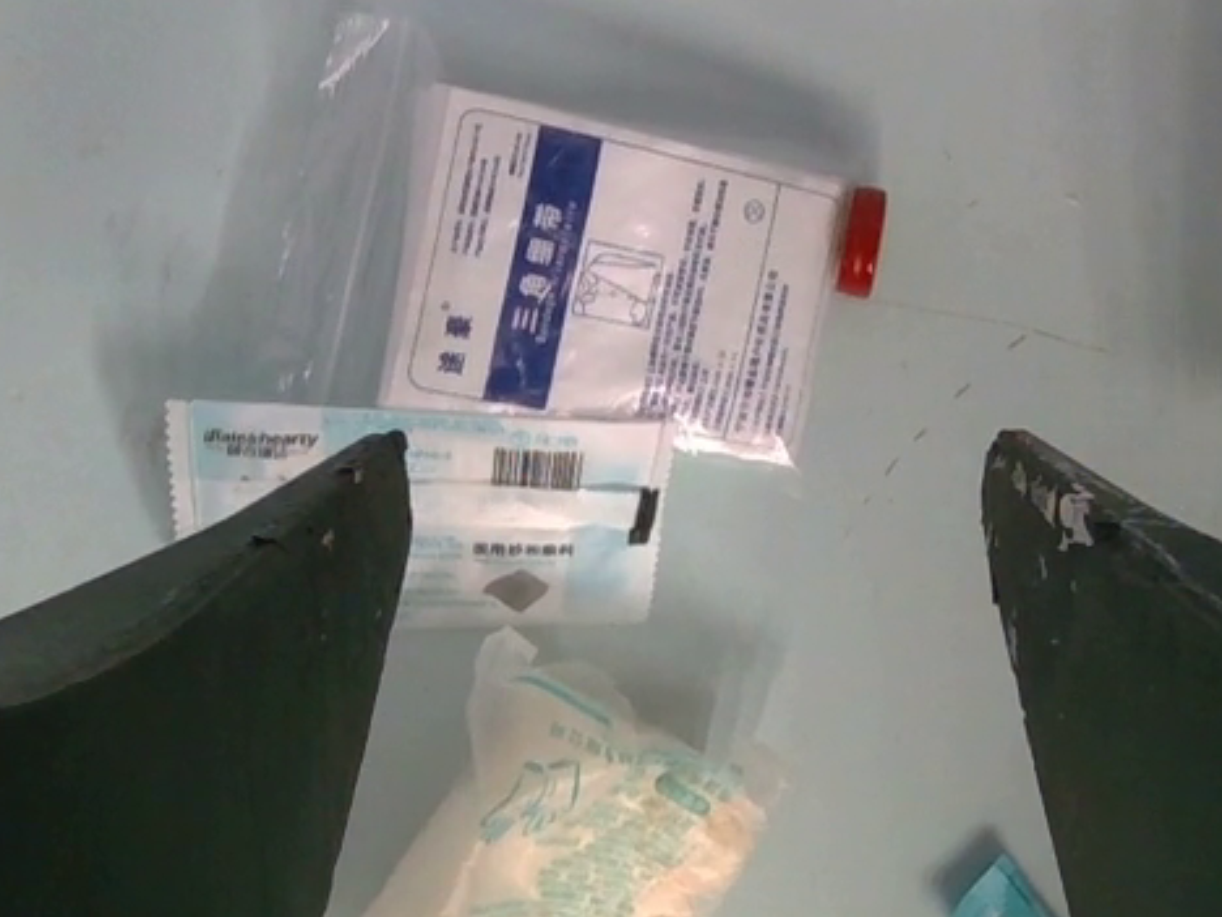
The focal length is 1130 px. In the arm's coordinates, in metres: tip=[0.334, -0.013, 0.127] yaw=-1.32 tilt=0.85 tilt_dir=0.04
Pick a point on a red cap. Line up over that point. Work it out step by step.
Red cap: at (868, 202)
Going straight down, the gripper lands at: (594, 395)
Gap right in the picture ≈ 0.065 m
Gap up in the picture ≈ 0.042 m
Picture right, in the arm's axes = (cos(yaw), sin(yaw)) = (cos(-1.32), sin(-1.32)) = (0.248, -0.969)
Picture up, in the arm's axes = (-sin(yaw), cos(yaw)) = (0.969, 0.248)
Move = gap right × picture right + gap up × picture up = 0.065 × (0.248, -0.969) + 0.042 × (0.969, 0.248) = (0.057, -0.053) m
New position = tip + move = (0.334, -0.013) + (0.057, -0.053) = (0.391, -0.066) m
Distance to move = √(0.057² + (-0.053)²) = 0.078 m
Lined up before the move (within 0.02 m)? 0.078 ≥ 0.02, so no
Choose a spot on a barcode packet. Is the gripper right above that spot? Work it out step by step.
Barcode packet: at (536, 489)
Going straight down, the gripper lands at: (594, 395)
Gap right in the picture ≈ -0.012 m
Gap up in the picture ≈ -0.021 m
Picture right, in the arm's axes = (cos(yaw), sin(yaw)) = (cos(-1.32), sin(-1.32)) = (0.248, -0.969)
Picture up, in the arm's axes = (-sin(yaw), cos(yaw)) = (0.969, 0.248)
Move = gap right × picture right + gap up × picture up = -0.012 × (0.248, -0.969) + (-0.021) × (0.969, 0.248) = (-0.023, 0.006) m
New position = tip + move = (0.334, -0.013) + (-0.023, 0.006) = (0.311, -0.007) m
Distance to move = √((-0.023)² + 0.006²) = 0.024 m
Lined up (within 0.02 m)? 0.024 ≥ 0.02, so no
